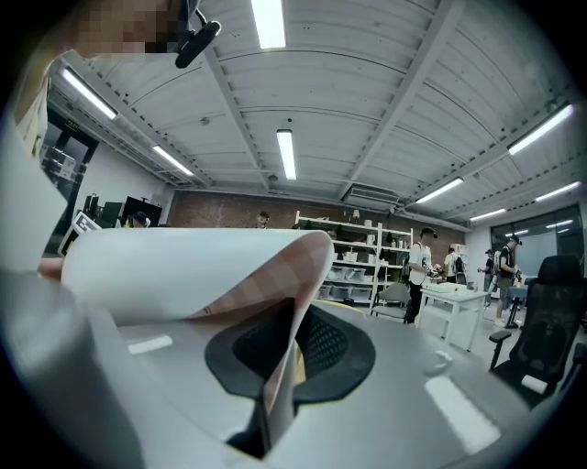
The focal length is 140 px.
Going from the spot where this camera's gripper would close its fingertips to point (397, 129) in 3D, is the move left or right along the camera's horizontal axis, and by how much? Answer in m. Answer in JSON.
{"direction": "right", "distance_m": 1.409}

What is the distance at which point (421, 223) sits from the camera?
11.510 ft

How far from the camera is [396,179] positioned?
100.21 inches

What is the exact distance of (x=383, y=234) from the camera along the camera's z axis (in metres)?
3.137

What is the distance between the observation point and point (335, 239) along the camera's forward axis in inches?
119.59

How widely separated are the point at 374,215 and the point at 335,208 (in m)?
1.161

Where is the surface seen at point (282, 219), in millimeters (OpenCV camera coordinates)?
(-391, -294, 3692)

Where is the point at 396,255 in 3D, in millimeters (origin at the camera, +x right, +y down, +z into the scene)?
(2846, 710, 3394)

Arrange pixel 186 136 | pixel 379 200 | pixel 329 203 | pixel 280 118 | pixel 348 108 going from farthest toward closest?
1. pixel 329 203
2. pixel 379 200
3. pixel 186 136
4. pixel 280 118
5. pixel 348 108

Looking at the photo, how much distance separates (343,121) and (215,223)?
3941 millimetres

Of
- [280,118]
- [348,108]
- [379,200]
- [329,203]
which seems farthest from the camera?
[329,203]

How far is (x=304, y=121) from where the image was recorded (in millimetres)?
1650

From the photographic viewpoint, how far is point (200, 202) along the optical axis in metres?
3.865

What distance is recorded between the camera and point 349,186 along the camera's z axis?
2923 millimetres

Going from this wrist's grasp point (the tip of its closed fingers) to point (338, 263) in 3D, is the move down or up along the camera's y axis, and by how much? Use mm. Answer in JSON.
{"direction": "down", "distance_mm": 716}

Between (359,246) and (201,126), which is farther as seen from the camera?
(359,246)

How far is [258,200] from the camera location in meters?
3.803

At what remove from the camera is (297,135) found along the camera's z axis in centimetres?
193.5

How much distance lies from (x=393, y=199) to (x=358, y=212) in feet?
3.226

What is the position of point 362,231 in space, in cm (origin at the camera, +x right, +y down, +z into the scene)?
(167.2, 2.7, 329.1)

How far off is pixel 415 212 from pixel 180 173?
24.137 ft

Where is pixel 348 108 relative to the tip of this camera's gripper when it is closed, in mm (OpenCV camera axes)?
(648, -1571, 1219)

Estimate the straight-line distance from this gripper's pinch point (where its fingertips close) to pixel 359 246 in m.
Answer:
3.472

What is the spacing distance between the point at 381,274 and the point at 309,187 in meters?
2.844

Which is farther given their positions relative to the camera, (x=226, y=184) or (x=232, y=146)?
(x=226, y=184)

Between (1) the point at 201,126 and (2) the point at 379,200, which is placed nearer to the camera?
(1) the point at 201,126

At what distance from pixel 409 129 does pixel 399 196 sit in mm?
2253
